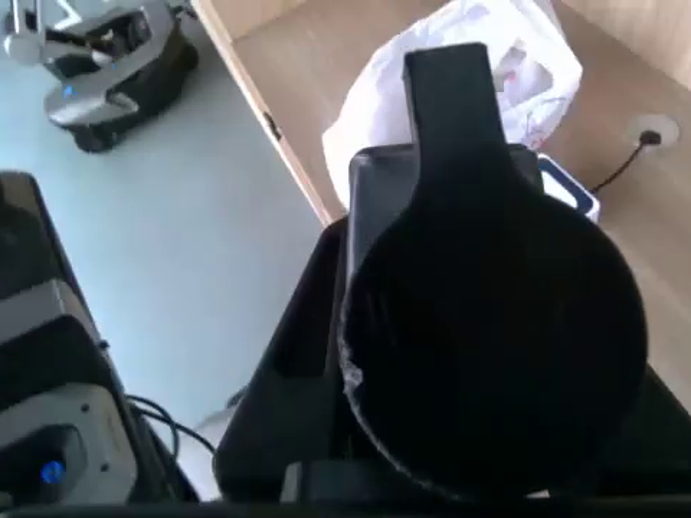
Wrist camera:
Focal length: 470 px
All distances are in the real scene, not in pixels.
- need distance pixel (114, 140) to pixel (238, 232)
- roughly 0.77 metres
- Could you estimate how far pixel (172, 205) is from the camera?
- roughly 1.71 metres
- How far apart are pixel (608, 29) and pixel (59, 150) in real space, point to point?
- roughly 2.07 metres
